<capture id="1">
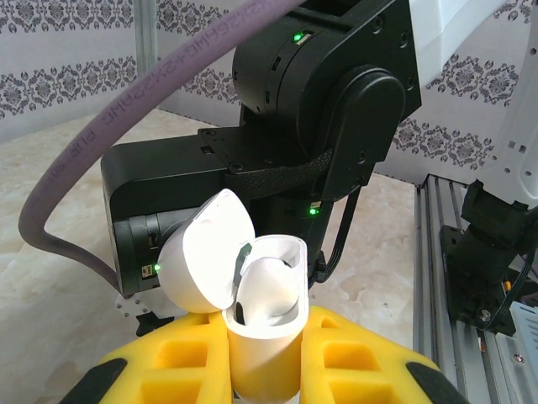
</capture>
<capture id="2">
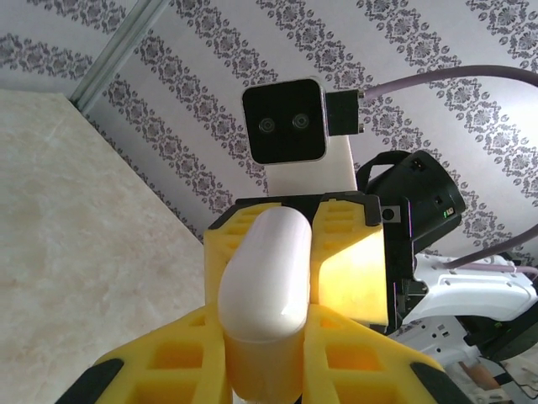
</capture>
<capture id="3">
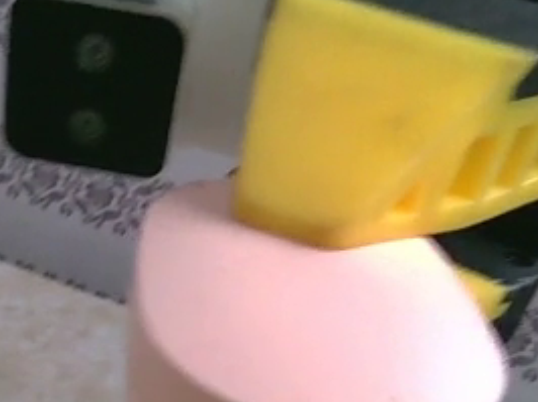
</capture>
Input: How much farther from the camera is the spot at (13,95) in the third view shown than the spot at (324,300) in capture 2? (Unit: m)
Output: 0.084 metres
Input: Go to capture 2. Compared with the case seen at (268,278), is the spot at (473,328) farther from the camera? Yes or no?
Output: yes
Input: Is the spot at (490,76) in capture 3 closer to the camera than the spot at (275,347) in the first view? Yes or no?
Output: no
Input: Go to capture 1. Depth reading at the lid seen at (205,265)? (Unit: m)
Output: approximately 0.076 metres
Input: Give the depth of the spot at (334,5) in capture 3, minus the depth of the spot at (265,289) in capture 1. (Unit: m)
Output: 0.028 metres
